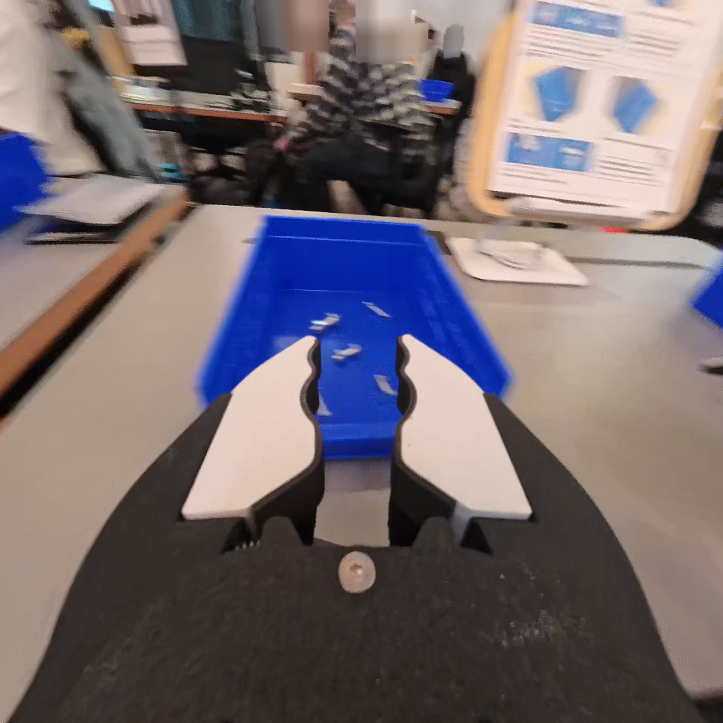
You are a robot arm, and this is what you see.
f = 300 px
how about pixel (188,150), is it farther than 5000 mm from the camera
Return a boolean.
False
How far do you reckon pixel (104,418) is from pixel (369,295), in millimeters?
The distance is about 342 mm.
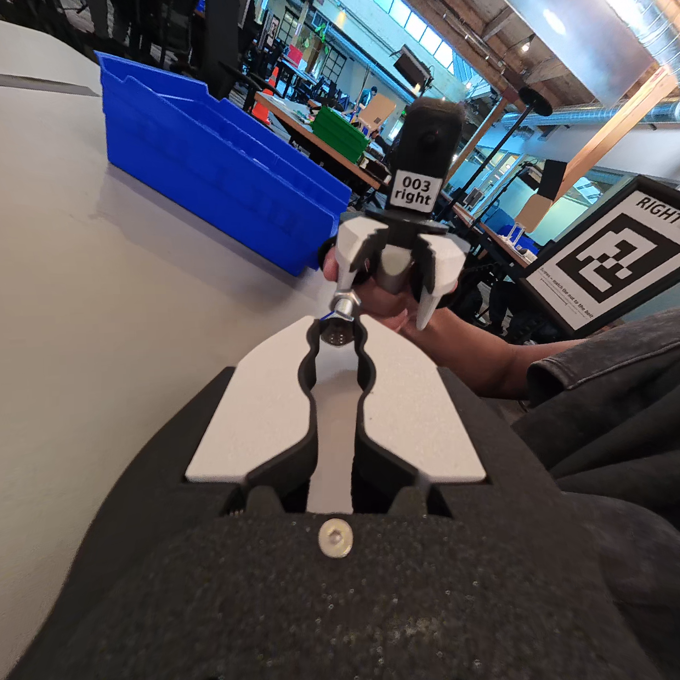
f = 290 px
how about pixel (120,601), is it farther than 30 mm from the camera
Return a boolean.
True
How far do you reckon pixel (120,601) is from pixel (149,260), in millimeters?
The distance is about 301 mm.
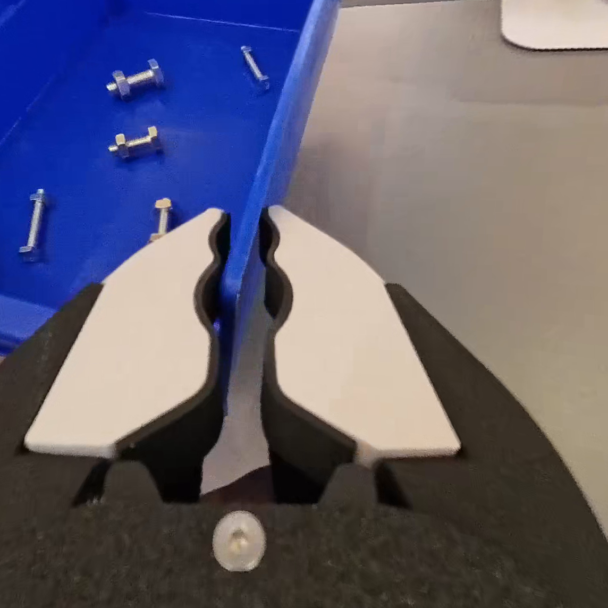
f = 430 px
how about pixel (218,224), is it farther than 77 mm from the camera
Return a boolean.
True
How far do you reckon pixel (257,103) is from pixel (513,311), in millimeters?
The distance is about 191 mm.
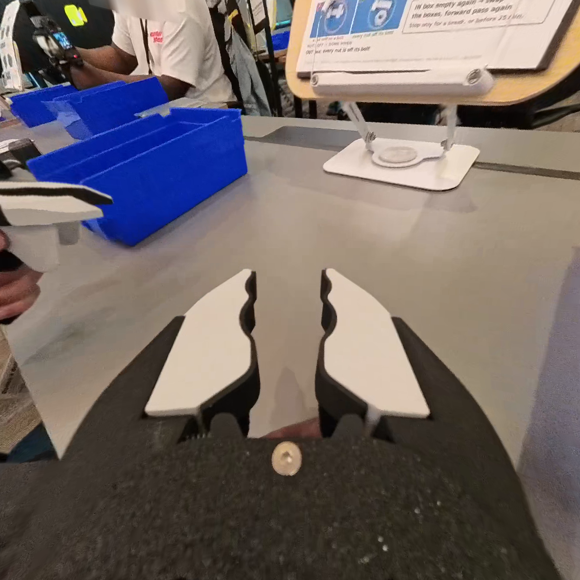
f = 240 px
how about pixel (518,95), is it farther than 600 mm from the camera
Return a boolean.
False
How far do you reckon pixel (518,95) is from pixel (180,524), in millimeters?
The distance is about 388 mm.
